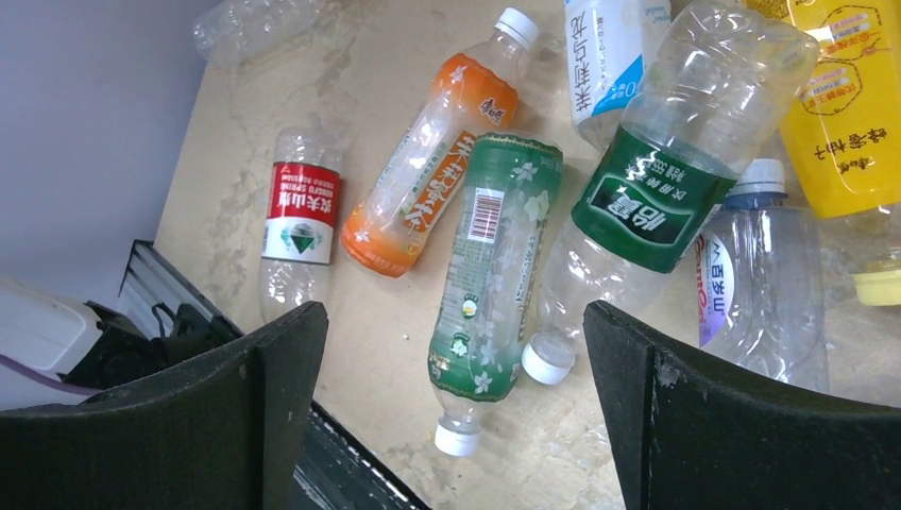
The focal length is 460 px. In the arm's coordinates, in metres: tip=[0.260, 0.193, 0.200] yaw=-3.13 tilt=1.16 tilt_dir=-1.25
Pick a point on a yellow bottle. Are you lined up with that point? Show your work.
Yellow bottle: pixel (843, 121)
Going straight down, the gripper lands at: (620, 323)
Error right in the image: about 0.120 m
Error up in the image: about 0.086 m
Image right, in the arm's axes = (cos(yaw), sin(yaw)) = (cos(-3.13), sin(-3.13)) = (-1.000, -0.012)
Image up, in the arm's axes = (-sin(yaw), cos(yaw)) = (0.012, -1.000)
Move = error right * image right + error up * image up = 0.120 * (-1.000, -0.012) + 0.086 * (0.012, -1.000) = (-0.119, -0.087) m
Target = tip + move = (0.260, 0.193) + (-0.119, -0.087) = (0.141, 0.106) m
Length of the move = sqrt((-0.119)^2 + (-0.087)^2) = 0.147 m
Lined up (within 0.02 m)? 0.147 >= 0.02, so no
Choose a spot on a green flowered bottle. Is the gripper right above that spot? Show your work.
Green flowered bottle: pixel (514, 172)
Going straight down, the gripper lands at: (620, 323)
Error right in the image: about -0.042 m
Error up in the image: about 0.093 m
Image right, in the arm's axes = (cos(yaw), sin(yaw)) = (cos(-3.13), sin(-3.13)) = (-1.000, -0.012)
Image up, in the arm's axes = (-sin(yaw), cos(yaw)) = (0.012, -1.000)
Move = error right * image right + error up * image up = -0.042 * (-1.000, -0.012) + 0.093 * (0.012, -1.000) = (0.043, -0.092) m
Target = tip + move = (0.260, 0.193) + (0.043, -0.092) = (0.303, 0.101) m
Length of the move = sqrt(0.043^2 + (-0.092)^2) = 0.102 m
Lined up (within 0.02 m)? 0.102 >= 0.02, so no
